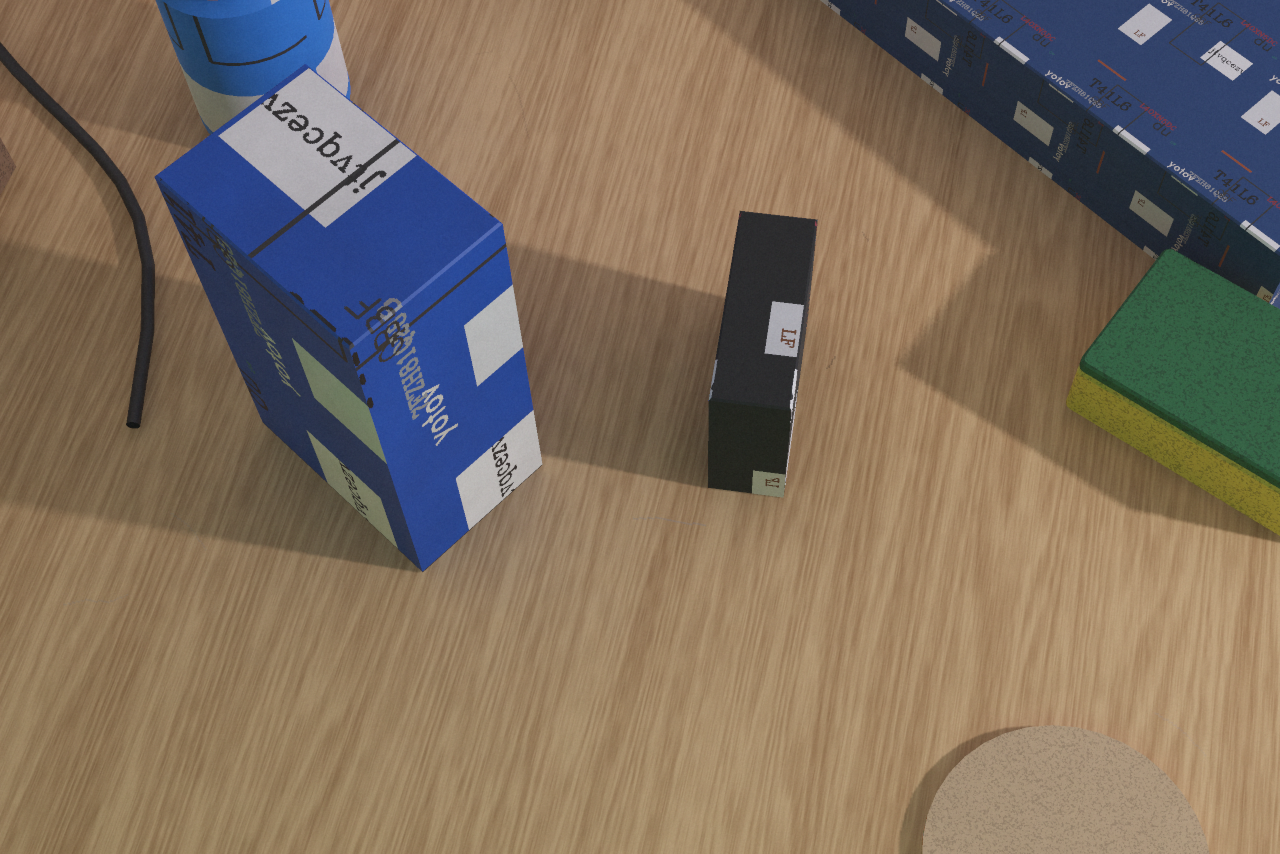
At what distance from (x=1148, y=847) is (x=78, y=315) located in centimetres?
45.7

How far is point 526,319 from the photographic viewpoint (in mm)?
708

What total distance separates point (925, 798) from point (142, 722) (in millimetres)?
278

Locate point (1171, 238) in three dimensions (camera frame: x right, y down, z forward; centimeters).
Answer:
(20.9, -7.4, 69.6)

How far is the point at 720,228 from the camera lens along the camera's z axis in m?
0.727

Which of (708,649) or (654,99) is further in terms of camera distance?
(654,99)

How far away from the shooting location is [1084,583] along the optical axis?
64.6 centimetres

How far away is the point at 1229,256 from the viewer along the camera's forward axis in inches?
26.57

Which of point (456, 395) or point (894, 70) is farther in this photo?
point (894, 70)

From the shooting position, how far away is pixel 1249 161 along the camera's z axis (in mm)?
673

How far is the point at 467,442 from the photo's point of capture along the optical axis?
0.614 m

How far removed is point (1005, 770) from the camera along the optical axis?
60.8 cm

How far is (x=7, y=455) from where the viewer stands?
0.685m

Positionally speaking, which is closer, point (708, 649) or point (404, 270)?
point (404, 270)

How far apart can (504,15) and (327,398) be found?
274 mm

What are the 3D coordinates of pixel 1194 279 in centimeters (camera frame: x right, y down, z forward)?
(21.0, -5.6, 66.7)

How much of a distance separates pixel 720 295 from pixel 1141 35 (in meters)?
0.197
